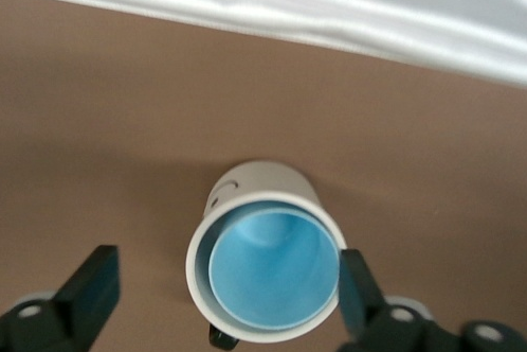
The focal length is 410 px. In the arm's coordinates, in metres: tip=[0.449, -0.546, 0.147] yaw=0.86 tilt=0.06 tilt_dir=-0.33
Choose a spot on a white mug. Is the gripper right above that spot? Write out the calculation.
White mug: at (257, 191)
Where the gripper would land: (234, 203)
Offset right in the picture ~ 0.013 m
Offset up in the picture ~ 0.008 m
Picture right, in the arm's axes = (cos(yaw), sin(yaw)) = (cos(0.86), sin(0.86)) = (0.652, 0.758)
Picture up, in the arm's axes = (-sin(yaw), cos(yaw)) = (-0.758, 0.652)
Move = offset right * picture right + offset up * picture up = 0.013 * (0.652, 0.758) + 0.008 * (-0.758, 0.652) = (0.002, 0.015) m
Goal = tip + move = (0.449, -0.546) + (0.002, 0.015) = (0.451, -0.531) m
Length of the move = sqrt(0.002**2 + 0.015**2) = 0.015 m
Lined up (within 0.02 m)? 0.015 < 0.02, so yes
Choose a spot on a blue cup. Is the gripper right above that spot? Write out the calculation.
Blue cup: at (273, 271)
Where the gripper would land: (234, 203)
Offset right in the picture ~ 0.025 m
Offset up in the picture ~ -0.068 m
Picture right, in the arm's axes = (cos(yaw), sin(yaw)) = (cos(0.86), sin(0.86)) = (0.652, 0.758)
Picture up, in the arm's axes = (-sin(yaw), cos(yaw)) = (-0.758, 0.652)
Move = offset right * picture right + offset up * picture up = 0.025 * (0.652, 0.758) + (-0.068) * (-0.758, 0.652) = (0.068, -0.025) m
Goal = tip + move = (0.449, -0.546) + (0.068, -0.025) = (0.517, -0.571) m
Length of the move = sqrt(0.068**2 + (-0.025)**2) = 0.072 m
Lined up (within 0.02 m)? 0.072 >= 0.02, so no
